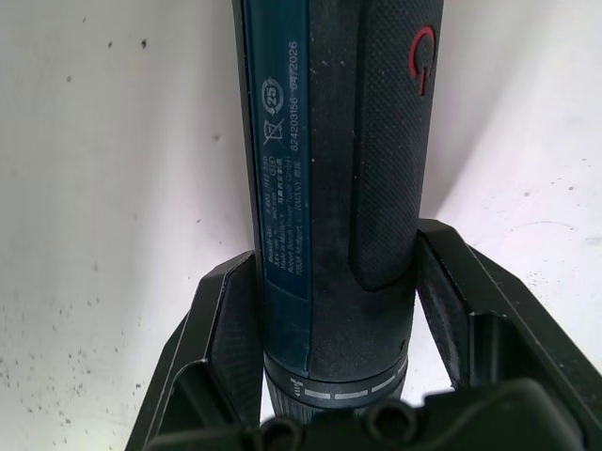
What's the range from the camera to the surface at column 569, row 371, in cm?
Roughly 5.7 cm.
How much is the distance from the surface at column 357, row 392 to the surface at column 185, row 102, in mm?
Roughly 83 mm.
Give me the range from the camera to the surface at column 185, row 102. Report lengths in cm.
Roughly 9.1 cm.
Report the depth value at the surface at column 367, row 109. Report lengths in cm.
Roughly 6.4 cm.
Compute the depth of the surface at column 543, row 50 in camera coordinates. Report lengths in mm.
Roughly 87 mm.
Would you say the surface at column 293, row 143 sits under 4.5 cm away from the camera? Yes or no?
No.
